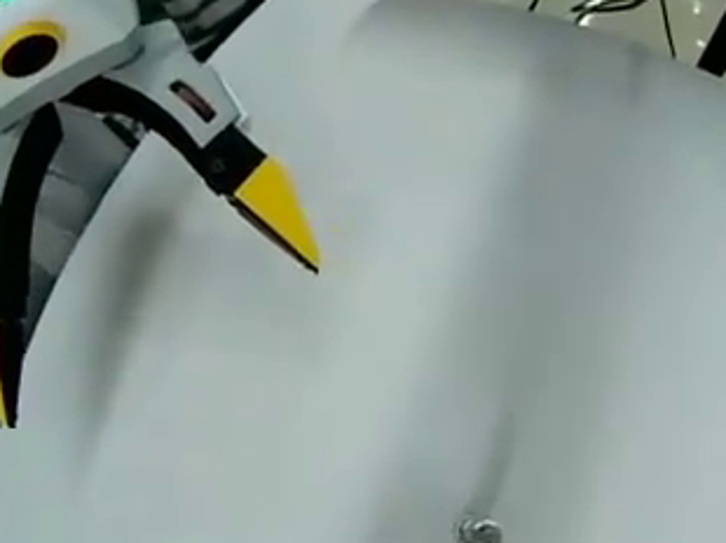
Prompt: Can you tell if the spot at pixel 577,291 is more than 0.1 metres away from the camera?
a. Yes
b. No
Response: a

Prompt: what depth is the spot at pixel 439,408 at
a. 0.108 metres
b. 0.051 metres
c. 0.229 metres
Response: c

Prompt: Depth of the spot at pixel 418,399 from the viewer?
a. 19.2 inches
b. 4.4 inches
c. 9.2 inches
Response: c

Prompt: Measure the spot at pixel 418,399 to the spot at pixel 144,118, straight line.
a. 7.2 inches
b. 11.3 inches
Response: a

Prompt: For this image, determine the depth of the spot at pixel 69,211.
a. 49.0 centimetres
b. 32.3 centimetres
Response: b

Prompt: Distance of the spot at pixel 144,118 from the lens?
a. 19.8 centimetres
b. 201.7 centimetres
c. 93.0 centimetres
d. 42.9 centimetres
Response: a

